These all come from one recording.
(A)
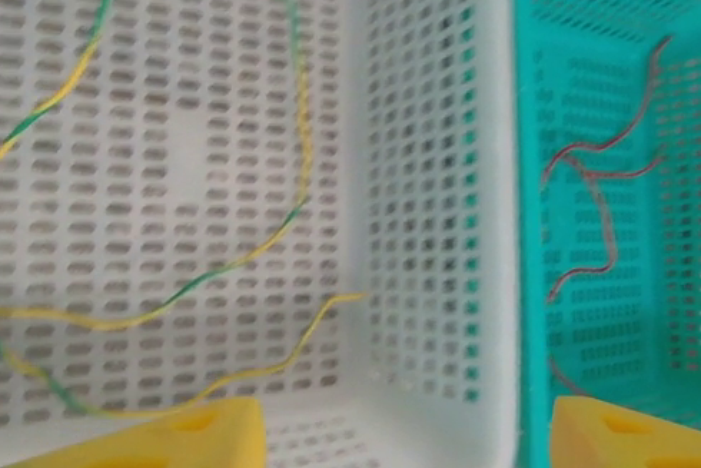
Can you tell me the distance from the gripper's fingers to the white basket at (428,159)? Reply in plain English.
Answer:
212 mm.
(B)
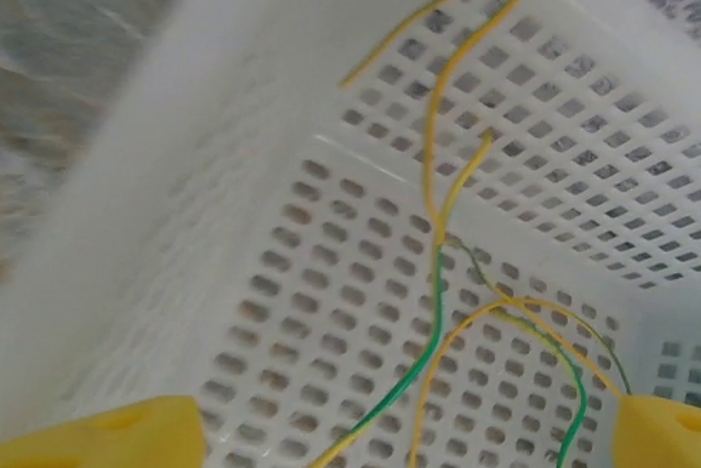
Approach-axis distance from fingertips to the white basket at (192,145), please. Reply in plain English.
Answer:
I'd say 28 mm.
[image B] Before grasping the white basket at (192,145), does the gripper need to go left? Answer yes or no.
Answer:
yes
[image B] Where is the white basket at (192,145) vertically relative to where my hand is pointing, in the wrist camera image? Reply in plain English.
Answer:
Looks like 40 mm up.
